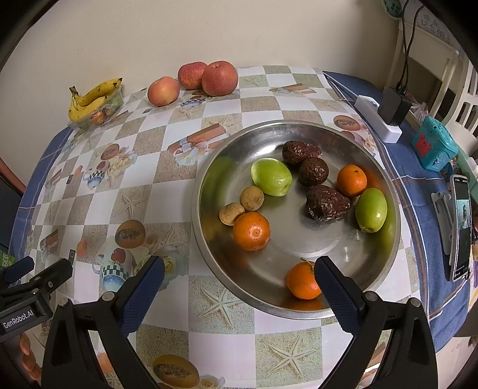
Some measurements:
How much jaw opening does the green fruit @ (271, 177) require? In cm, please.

4.9 cm

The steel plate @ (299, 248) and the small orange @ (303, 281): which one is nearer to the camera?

The small orange

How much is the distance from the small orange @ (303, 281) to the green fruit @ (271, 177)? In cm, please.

10.6 cm

